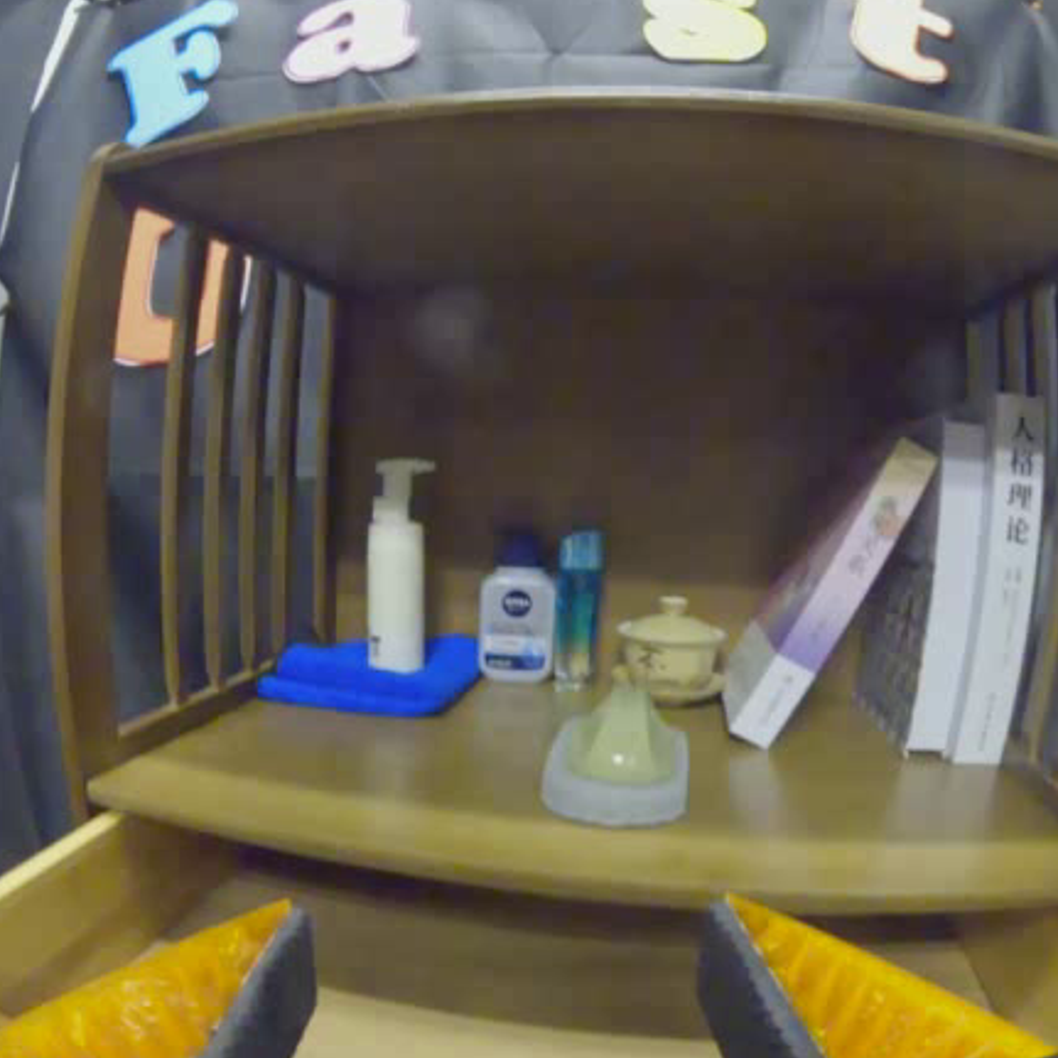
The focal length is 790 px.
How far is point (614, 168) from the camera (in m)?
0.342
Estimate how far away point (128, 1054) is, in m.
0.083
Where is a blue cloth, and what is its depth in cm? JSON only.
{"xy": [325, 676], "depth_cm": 55.9}
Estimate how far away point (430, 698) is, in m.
0.544
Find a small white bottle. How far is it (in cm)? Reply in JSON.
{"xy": [389, 541], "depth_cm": 59.7}
